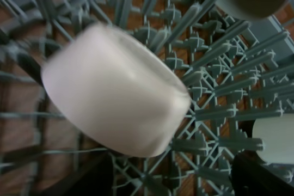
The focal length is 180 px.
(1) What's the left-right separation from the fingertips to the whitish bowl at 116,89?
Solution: 1.4 inches to the left, approximately.
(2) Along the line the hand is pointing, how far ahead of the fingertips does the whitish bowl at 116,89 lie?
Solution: 1.4 inches more.
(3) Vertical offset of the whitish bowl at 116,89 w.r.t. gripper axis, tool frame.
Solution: Target offset 1.1 inches up.
